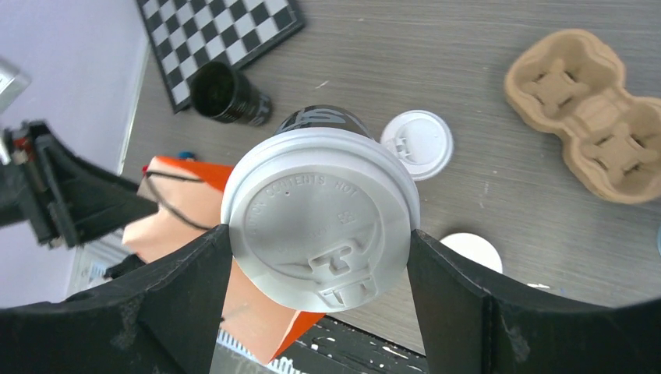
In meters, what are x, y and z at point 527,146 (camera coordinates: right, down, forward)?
(0.281, -0.062, 0.469)

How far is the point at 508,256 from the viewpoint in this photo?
472mm

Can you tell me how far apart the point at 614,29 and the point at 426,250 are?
52.4cm

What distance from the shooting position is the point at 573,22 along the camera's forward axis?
45.4 centimetres

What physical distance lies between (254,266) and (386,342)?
0.450m

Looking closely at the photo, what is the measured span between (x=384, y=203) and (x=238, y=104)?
42.6cm

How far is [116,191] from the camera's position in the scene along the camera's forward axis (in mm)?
321

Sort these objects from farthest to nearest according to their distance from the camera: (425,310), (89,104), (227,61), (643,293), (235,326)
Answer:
1. (89,104)
2. (227,61)
3. (643,293)
4. (235,326)
5. (425,310)

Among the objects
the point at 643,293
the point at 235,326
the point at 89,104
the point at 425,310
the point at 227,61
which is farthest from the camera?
the point at 89,104

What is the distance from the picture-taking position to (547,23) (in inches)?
18.29

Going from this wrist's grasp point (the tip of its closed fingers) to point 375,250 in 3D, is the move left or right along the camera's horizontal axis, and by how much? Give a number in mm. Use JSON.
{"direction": "right", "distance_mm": 24}

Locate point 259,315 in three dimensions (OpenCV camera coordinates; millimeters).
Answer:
(-62, 115, 313)

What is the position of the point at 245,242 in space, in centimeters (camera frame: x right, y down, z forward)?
(-3.4, 2.2, 14.2)

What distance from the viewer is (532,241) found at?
462 mm

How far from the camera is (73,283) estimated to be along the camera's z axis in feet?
2.589

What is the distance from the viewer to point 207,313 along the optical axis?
113 mm

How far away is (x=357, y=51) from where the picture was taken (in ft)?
1.845

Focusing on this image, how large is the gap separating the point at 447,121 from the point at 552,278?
0.261 metres

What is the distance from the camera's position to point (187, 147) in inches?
26.94

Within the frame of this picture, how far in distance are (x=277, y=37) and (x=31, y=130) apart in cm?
41.0

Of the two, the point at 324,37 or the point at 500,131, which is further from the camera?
the point at 324,37

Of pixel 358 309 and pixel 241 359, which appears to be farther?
pixel 241 359

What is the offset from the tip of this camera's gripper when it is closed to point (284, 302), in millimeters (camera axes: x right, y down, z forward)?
(-16, 34, 7)

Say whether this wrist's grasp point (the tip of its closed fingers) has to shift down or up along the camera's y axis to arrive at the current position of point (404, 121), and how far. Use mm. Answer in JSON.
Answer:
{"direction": "up", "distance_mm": 107}

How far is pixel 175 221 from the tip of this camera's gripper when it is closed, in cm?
27.2

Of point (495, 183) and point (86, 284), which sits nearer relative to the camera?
point (495, 183)

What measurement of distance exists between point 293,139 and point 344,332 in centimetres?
49.4
